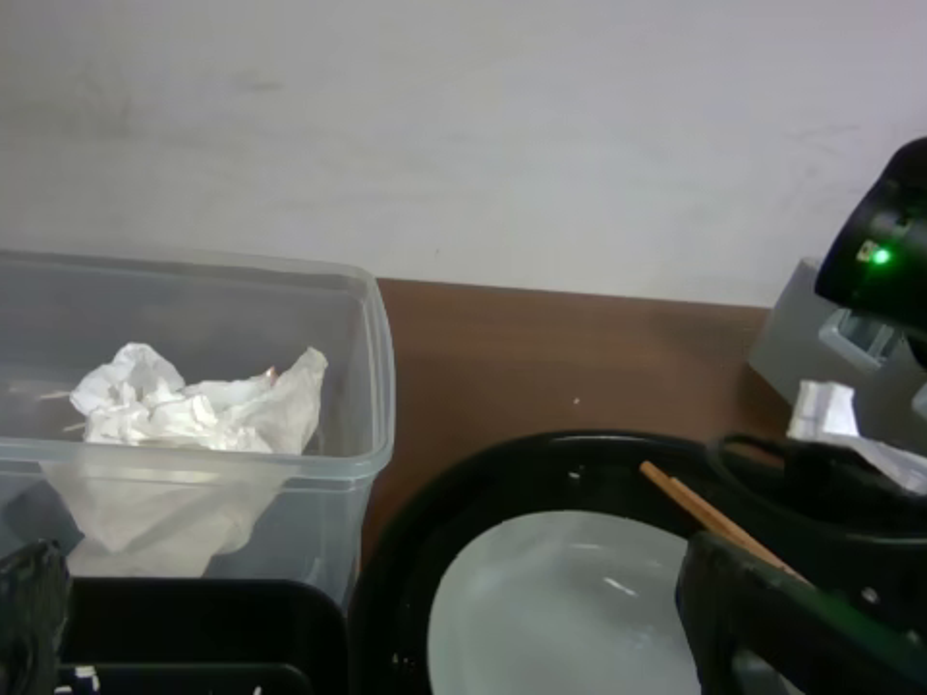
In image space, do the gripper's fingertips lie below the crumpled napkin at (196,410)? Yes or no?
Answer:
Yes.
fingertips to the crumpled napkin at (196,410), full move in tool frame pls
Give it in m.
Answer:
It's 0.095m to the left, 0.100m down and 0.209m forward.
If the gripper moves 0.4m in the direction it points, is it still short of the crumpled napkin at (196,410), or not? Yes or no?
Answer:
No
